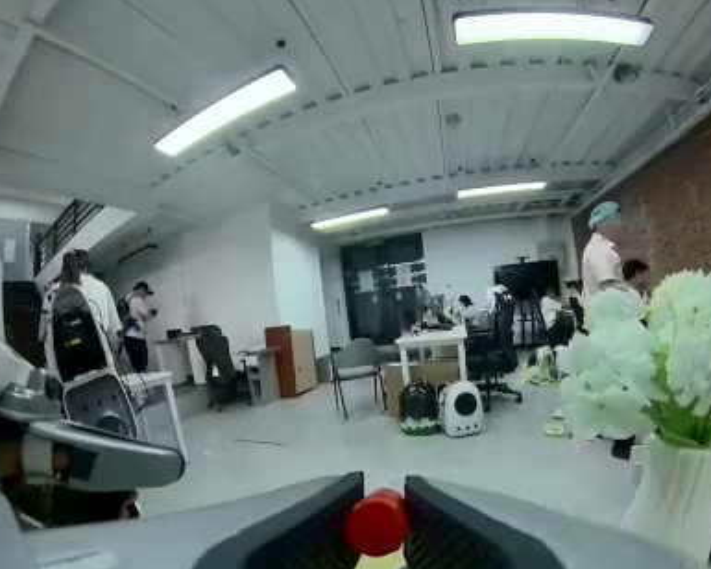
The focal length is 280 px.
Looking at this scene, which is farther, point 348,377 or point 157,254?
point 157,254

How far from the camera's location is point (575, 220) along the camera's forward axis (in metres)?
4.22

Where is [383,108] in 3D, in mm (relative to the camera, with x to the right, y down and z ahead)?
(203, -1477, 2223)

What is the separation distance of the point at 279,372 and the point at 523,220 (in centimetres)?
477.8

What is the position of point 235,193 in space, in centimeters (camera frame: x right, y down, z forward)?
(-164.1, -128.8, 377.8)

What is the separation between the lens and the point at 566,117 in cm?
240.9

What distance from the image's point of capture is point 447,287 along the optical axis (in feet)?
15.80

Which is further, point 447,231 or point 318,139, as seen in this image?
point 447,231

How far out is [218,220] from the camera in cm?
433.5

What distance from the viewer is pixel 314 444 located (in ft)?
6.63

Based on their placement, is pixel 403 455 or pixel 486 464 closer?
pixel 486 464

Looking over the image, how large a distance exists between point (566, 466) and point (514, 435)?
526 mm

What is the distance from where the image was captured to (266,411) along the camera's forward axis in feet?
10.21

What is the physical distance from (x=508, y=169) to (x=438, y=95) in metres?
2.22

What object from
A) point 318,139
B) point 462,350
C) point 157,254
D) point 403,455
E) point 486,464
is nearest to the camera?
point 486,464

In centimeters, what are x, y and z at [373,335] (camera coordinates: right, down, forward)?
(32.5, 89.9, 491.7)

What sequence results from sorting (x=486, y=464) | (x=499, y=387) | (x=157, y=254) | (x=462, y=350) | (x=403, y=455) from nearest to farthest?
(x=486, y=464) < (x=403, y=455) < (x=462, y=350) < (x=499, y=387) < (x=157, y=254)

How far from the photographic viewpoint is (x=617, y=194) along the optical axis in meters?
3.00

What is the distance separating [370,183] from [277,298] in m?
2.10

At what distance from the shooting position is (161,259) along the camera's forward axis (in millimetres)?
4683

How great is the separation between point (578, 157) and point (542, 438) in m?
3.80

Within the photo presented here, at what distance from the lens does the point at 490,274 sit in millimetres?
4628

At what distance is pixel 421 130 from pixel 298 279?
2.76 m
